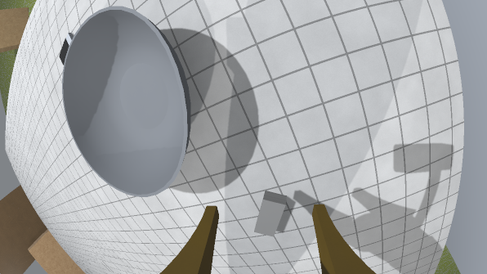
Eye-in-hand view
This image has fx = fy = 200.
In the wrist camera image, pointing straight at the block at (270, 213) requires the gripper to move down.
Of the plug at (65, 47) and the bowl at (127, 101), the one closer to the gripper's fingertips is the bowl.
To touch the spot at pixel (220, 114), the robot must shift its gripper 42 millimeters to the left, 32 millimeters up and 87 millimeters forward.
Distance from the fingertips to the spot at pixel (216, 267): 256 millimeters.
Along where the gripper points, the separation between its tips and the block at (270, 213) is 53 millimeters.
